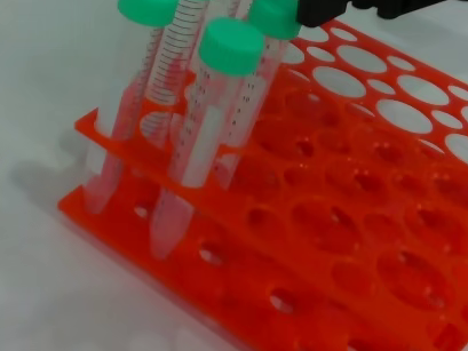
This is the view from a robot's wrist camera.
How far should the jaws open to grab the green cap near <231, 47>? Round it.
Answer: 2 centimetres
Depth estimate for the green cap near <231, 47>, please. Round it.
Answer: 23 centimetres
